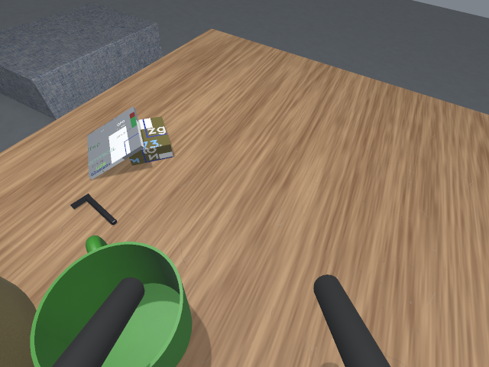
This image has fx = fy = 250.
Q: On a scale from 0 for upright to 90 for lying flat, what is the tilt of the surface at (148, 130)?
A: 90°
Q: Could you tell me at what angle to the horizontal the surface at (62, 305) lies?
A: 89°
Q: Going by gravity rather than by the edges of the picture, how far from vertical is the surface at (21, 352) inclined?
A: 1°
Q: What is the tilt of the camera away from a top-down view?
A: 39°
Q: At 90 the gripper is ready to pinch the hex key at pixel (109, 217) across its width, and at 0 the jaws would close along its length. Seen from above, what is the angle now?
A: 38°
